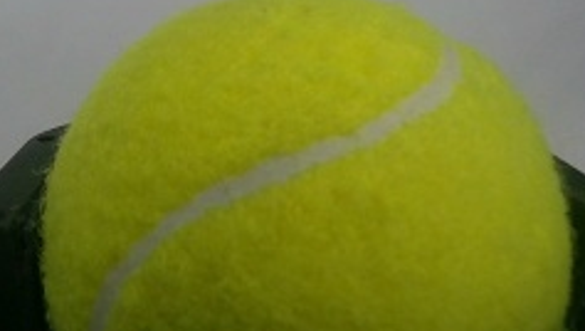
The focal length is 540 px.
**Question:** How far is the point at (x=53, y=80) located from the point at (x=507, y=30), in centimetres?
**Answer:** 24 cm

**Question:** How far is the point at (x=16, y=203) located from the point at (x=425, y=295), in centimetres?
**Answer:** 5 cm

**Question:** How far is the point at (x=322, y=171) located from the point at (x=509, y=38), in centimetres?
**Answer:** 29 cm

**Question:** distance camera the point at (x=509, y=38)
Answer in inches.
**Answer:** 12 in

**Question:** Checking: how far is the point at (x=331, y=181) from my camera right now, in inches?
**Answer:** 2 in

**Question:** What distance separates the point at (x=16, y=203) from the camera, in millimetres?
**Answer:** 70 mm

